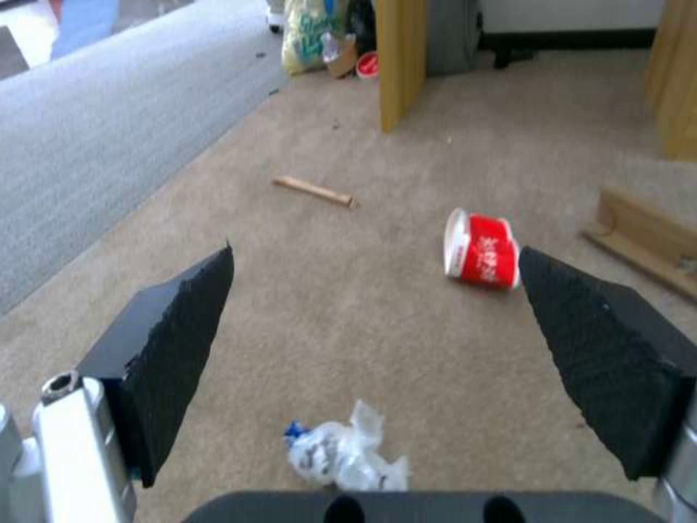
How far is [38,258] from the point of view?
34.79 inches

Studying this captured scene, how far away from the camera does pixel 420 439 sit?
466 millimetres

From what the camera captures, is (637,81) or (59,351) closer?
(59,351)

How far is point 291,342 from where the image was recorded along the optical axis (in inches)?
23.60

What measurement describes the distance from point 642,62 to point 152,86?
6.677ft

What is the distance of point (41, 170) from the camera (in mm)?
1251

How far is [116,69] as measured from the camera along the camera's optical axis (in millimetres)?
2115

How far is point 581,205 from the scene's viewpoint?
2.359 ft

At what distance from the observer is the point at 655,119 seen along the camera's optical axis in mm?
883

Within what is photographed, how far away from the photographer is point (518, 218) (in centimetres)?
72.1

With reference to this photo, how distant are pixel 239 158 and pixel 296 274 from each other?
1.697 feet

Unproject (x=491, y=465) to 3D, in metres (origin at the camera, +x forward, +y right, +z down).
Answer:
(0.432, 0.176, 0.191)

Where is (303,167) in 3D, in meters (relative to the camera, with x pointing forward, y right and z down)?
(0.988, -0.126, -0.193)

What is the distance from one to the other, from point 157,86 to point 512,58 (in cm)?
163.3

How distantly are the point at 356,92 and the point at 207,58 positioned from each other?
1.125m

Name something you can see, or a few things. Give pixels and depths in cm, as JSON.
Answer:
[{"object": "red cup", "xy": [483, 250], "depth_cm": 57.7}, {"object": "crushed bottle", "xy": [341, 454], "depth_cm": 40.0}]

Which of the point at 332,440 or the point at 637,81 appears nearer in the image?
the point at 332,440
